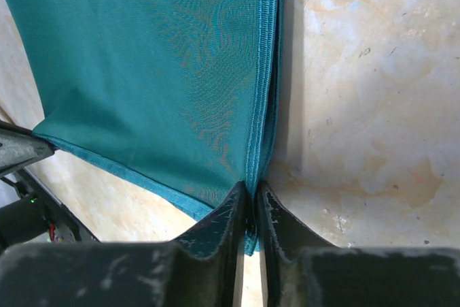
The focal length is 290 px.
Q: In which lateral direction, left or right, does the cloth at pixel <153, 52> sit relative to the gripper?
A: left
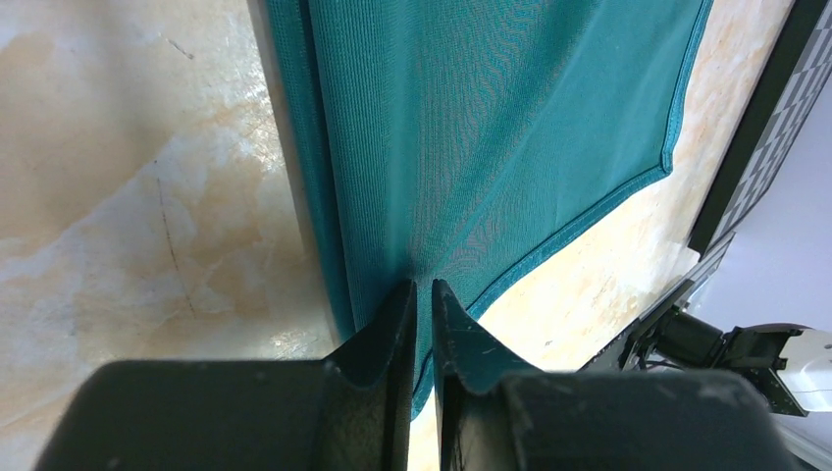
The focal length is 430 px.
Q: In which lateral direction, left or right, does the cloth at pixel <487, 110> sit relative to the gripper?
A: right
